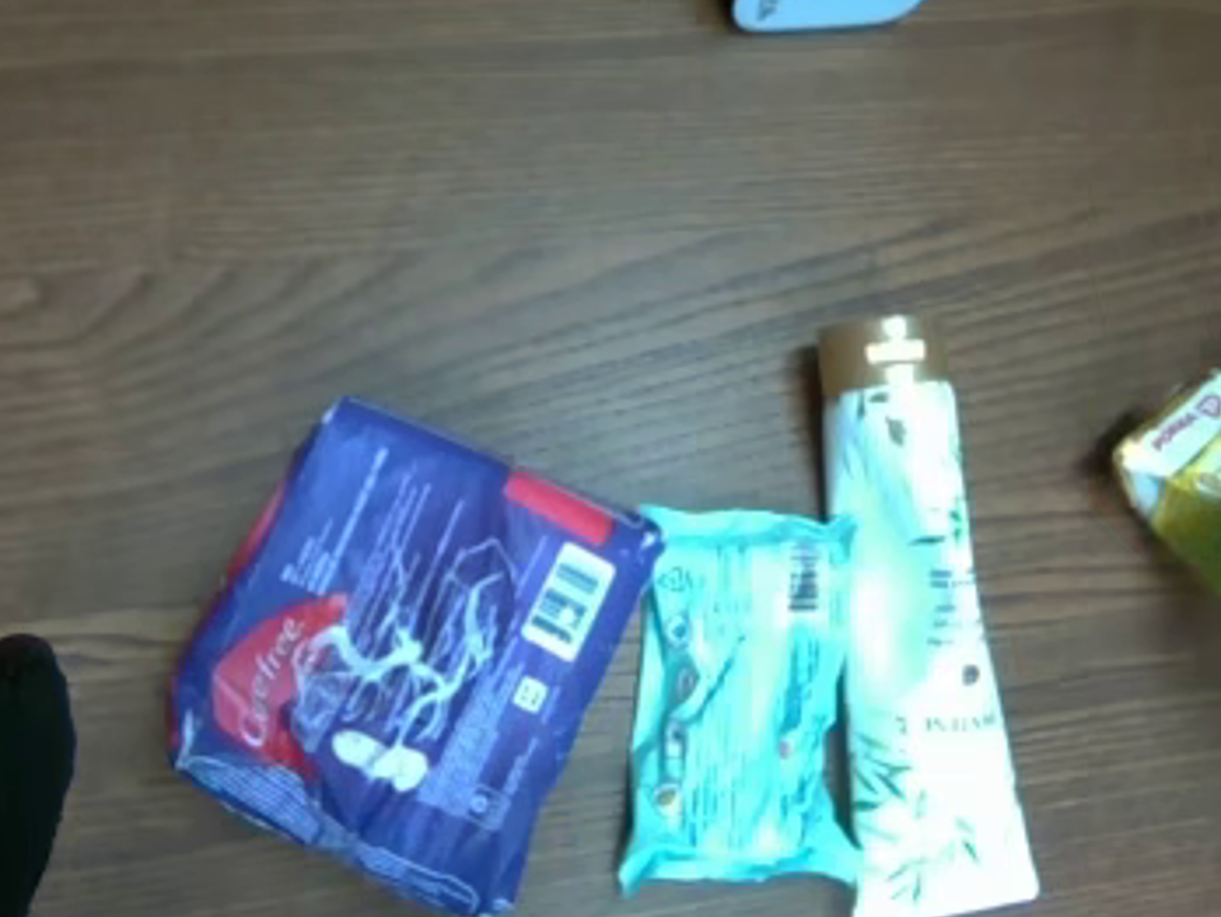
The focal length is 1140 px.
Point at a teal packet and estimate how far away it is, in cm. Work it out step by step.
Location: (736, 824)
Edge pixels: (638, 701), (837, 701)
Size in pixels = 837 − 638 = 199 px
True size ≈ 7.0 cm
Depth = focal length × true size / size in pixels = 1140 × 7.0 / 199 = 40.1 cm
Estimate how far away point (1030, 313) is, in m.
0.49
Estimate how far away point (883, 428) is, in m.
0.41
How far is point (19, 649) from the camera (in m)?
0.09
